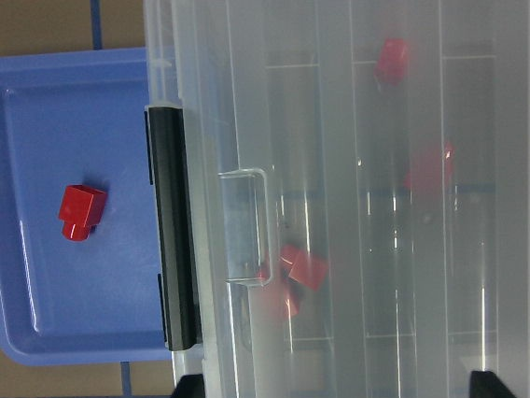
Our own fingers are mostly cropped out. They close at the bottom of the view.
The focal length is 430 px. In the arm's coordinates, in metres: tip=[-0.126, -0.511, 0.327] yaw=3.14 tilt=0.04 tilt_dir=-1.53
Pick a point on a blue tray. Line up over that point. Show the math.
Blue tray: at (79, 303)
Going straight down, the gripper lands at: (315, 257)
Offset right in the image ≈ -0.266 m
Offset up in the image ≈ -0.047 m
Image right, in the arm's axes = (cos(yaw), sin(yaw)) = (cos(3.14), sin(3.14)) = (-1.000, 0.002)
Image up, in the arm's axes = (-sin(yaw), cos(yaw)) = (-0.002, -1.000)
Move = offset right × image right + offset up × image up = -0.266 × (-1.000, 0.002) + (-0.047) × (-0.002, -1.000) = (0.266, 0.046) m
New position = tip + move = (-0.126, -0.511) + (0.266, 0.046) = (0.140, -0.465) m
Distance to move = √(0.266² + 0.046²) = 0.270 m
Lined up already (within 0.02 m)? 0.270 ≥ 0.02, so no
